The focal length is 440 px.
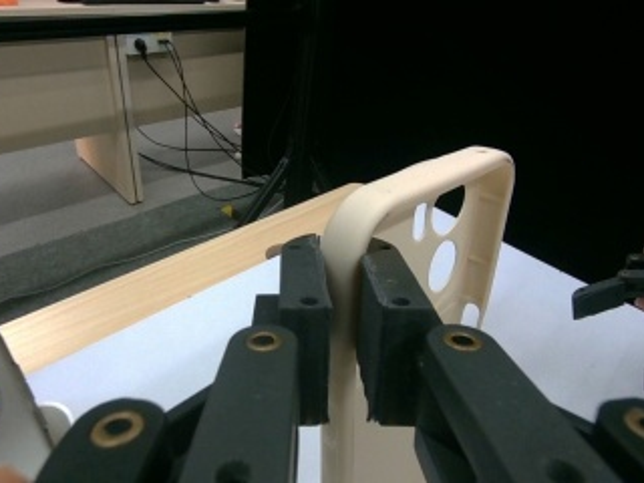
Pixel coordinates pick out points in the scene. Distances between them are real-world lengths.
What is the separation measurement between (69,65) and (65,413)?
4.891 ft

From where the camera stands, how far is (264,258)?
1.881 ft

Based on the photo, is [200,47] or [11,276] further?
[200,47]

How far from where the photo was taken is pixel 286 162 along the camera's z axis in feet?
5.379

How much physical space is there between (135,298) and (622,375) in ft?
1.697

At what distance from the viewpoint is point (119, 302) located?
478mm

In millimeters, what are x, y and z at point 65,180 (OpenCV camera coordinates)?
(-1162, -278, 1909)

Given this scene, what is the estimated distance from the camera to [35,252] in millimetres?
1504

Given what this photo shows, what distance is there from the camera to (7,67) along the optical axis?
1.272 meters

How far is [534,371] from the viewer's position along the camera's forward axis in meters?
0.442

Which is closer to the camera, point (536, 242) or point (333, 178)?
point (536, 242)

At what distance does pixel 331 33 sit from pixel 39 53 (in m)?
0.916

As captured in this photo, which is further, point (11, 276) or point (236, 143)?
point (236, 143)

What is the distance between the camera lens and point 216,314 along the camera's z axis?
45.0 centimetres

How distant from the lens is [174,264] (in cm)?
54.2

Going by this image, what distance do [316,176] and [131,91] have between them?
2.453 feet

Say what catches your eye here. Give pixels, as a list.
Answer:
- case (465, 216)

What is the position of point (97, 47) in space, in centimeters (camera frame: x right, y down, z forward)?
(-74.9, -64.8, 141.1)
